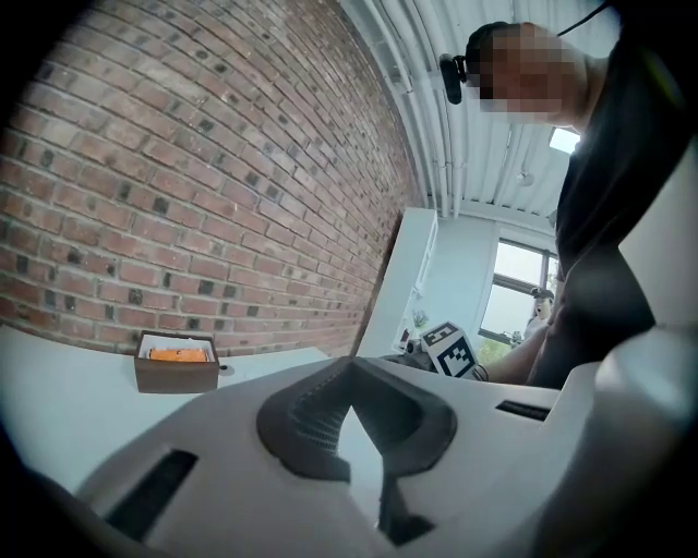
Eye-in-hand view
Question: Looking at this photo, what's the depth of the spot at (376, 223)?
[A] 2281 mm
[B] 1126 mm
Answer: B

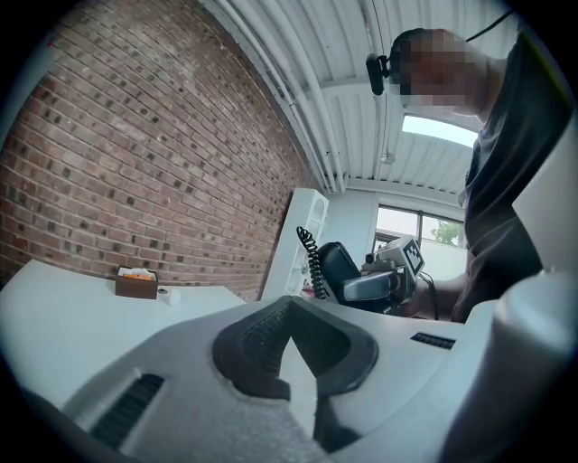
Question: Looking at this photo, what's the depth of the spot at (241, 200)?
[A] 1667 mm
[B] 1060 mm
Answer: B

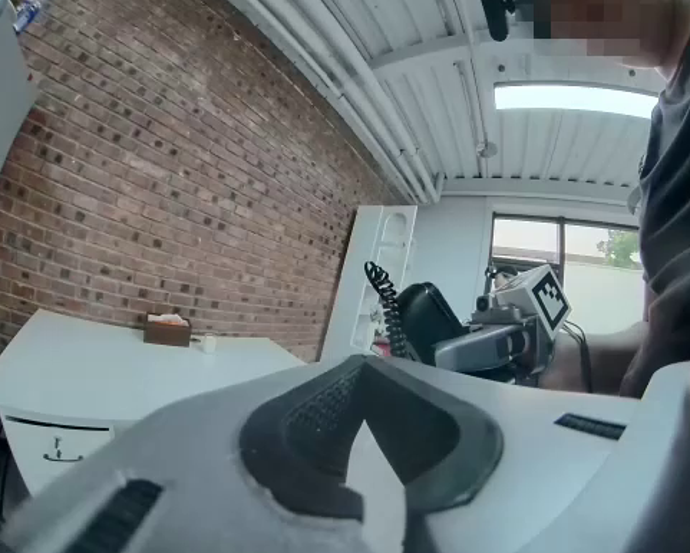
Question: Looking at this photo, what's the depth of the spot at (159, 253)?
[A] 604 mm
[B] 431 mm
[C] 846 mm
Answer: C

